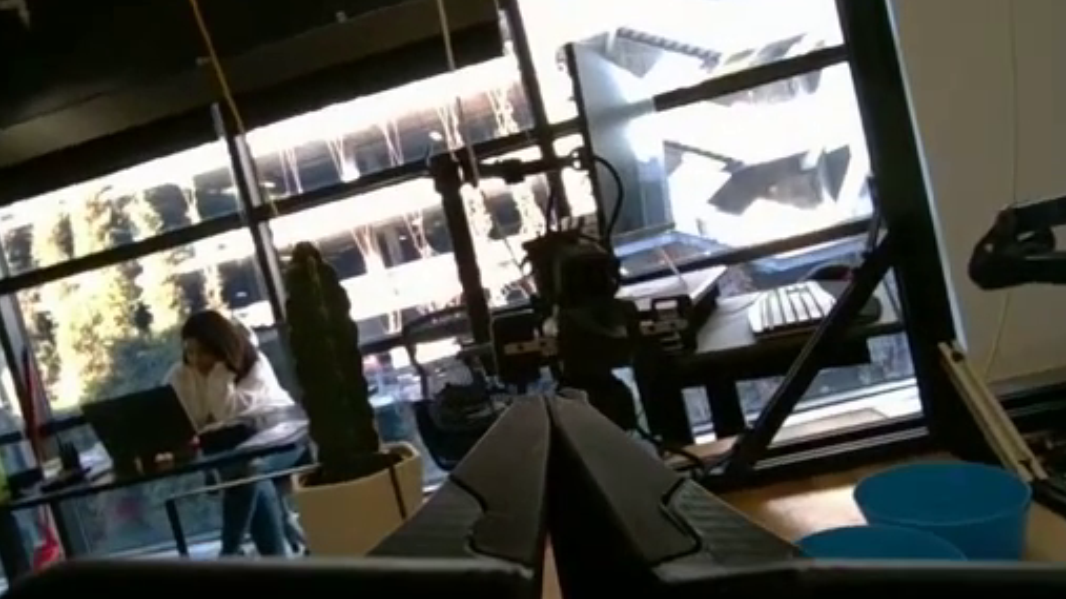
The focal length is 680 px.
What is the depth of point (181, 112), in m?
3.199
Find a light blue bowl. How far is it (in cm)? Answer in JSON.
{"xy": [964, 501], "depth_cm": 55.3}
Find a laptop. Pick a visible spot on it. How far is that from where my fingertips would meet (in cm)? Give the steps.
Where the fingertips would meet: pixel (548, 426), depth ≈ 11.0 cm
Laptop: pixel (139, 419), depth ≈ 231.2 cm
Forward = object depth − fingertip depth = 231.2 − 11.0 = 220.2 cm
Right of the fingertips ≈ -119.2 cm
Down from the fingertips ≈ 36.4 cm
Distance = √(forward² + right² + down²) = √(220.2² + (-119.2)² + 36.4²) = 253.0 cm
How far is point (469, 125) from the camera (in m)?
3.301
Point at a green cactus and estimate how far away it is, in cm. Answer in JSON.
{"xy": [322, 328], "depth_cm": 65.6}
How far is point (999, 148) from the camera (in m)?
2.337
